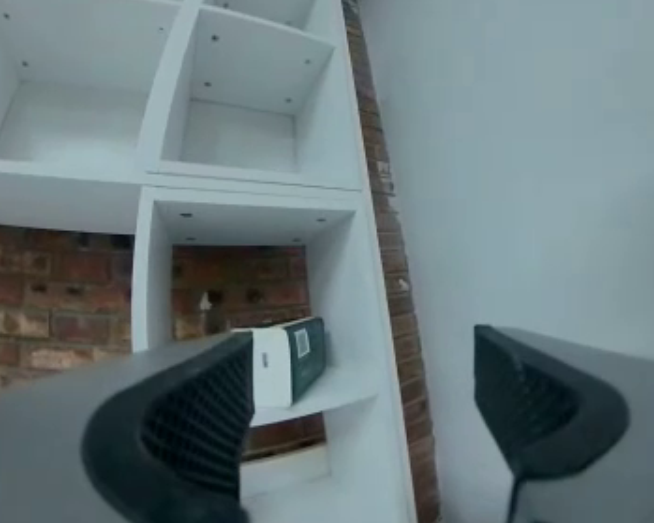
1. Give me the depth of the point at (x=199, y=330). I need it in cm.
~56.0 cm
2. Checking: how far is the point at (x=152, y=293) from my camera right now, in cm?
~30.5 cm
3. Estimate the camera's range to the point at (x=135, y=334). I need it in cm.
~26.5 cm
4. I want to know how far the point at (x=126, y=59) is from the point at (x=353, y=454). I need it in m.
~0.804 m
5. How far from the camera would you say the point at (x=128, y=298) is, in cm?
~51.0 cm
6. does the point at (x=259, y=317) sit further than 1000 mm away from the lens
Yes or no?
no
